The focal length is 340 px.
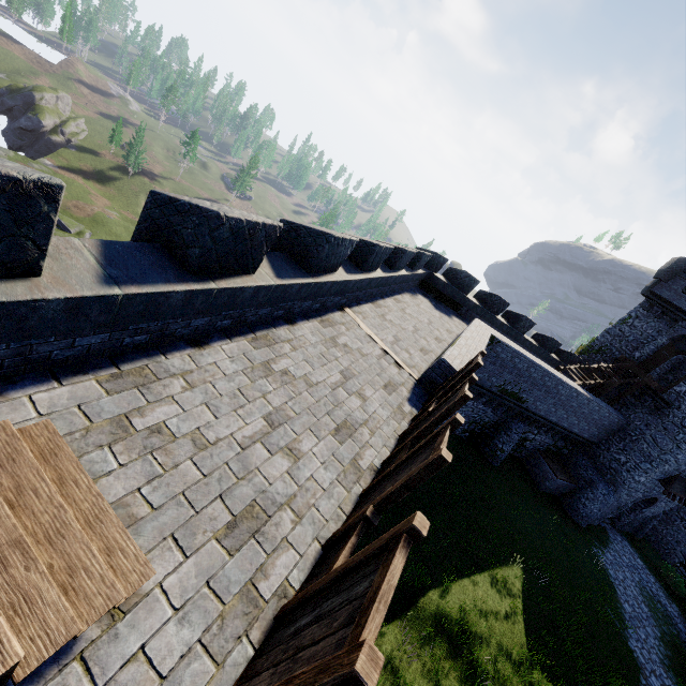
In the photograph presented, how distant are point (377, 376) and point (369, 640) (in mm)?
6627

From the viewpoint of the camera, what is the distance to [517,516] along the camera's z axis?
19281 mm

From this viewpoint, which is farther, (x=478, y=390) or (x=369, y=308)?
(x=478, y=390)

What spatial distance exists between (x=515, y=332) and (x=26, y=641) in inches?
935

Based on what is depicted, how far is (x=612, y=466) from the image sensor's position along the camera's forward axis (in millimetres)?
23828

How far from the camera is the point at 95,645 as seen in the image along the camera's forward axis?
2508mm

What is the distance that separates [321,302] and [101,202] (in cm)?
6631

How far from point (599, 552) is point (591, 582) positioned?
15.5ft

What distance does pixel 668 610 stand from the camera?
22.1 metres

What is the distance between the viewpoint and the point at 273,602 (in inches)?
135

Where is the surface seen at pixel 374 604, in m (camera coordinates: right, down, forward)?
(0.18, 1.49, 1.96)

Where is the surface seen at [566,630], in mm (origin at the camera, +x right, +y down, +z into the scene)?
(9448, 12166, 14500)

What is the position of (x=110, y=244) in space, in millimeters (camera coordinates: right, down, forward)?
(-2788, -1178, 4121)

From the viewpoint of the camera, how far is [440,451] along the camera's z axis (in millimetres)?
3459

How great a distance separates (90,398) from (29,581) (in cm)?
193

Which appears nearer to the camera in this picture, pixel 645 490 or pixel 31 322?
pixel 31 322

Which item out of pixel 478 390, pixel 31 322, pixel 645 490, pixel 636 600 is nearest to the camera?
pixel 31 322

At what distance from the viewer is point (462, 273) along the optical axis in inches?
738

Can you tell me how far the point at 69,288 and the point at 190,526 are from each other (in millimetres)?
2613

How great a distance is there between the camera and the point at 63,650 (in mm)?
2408

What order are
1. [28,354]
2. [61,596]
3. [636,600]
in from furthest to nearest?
[636,600]
[28,354]
[61,596]

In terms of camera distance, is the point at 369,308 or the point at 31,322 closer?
the point at 31,322

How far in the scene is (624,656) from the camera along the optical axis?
614 inches
